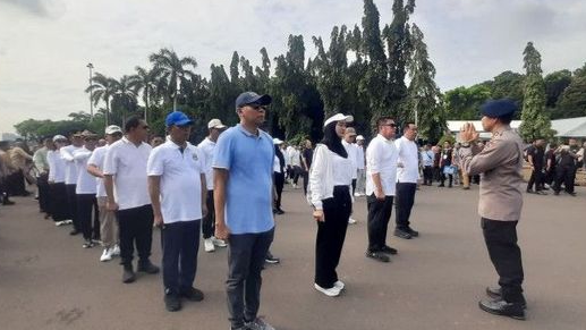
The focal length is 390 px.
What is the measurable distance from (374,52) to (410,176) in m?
22.1

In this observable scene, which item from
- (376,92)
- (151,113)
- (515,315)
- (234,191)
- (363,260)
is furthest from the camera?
(151,113)

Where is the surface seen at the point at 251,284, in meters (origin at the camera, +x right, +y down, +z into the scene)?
(-0.35, 0.99, 3.29)

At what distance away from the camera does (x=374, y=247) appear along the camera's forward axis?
5.67 meters

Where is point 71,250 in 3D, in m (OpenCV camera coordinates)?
(-3.49, 1.34, 6.19)

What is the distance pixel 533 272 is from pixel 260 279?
149 inches

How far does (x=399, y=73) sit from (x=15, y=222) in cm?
2372

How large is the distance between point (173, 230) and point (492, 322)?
123 inches

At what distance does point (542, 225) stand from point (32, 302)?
878 cm

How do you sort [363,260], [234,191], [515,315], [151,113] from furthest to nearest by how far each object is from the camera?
[151,113] → [363,260] → [515,315] → [234,191]

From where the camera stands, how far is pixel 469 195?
13.1 m

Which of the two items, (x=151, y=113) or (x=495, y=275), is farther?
(x=151, y=113)

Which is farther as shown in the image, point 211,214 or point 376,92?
point 376,92

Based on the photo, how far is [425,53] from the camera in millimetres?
24417

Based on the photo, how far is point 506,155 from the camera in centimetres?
366

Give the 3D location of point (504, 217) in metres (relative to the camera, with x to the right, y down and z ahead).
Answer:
(1.97, 0.48, 3.71)

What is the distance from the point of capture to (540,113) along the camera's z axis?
39.9m

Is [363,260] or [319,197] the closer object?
[319,197]

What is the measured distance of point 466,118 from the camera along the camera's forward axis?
223 ft

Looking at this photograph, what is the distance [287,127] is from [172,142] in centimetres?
3044

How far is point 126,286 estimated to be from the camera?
15.0 ft

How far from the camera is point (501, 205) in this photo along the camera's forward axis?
12.2 feet

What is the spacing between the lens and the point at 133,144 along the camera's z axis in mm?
4809
